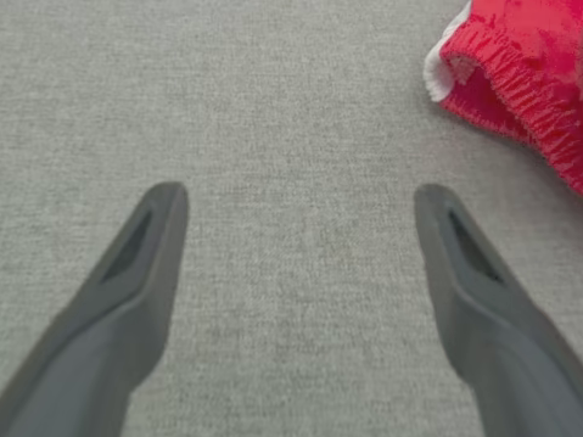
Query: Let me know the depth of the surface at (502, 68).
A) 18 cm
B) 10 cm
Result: A
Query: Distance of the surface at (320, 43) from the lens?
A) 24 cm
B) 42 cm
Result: A
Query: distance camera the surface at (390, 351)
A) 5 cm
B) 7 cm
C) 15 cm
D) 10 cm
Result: C
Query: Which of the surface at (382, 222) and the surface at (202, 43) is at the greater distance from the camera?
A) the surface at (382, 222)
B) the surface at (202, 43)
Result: B
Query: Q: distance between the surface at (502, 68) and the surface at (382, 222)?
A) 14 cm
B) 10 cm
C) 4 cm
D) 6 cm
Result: D
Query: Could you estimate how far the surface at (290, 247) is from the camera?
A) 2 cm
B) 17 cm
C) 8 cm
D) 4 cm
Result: B
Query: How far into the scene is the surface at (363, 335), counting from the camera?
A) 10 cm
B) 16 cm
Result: B
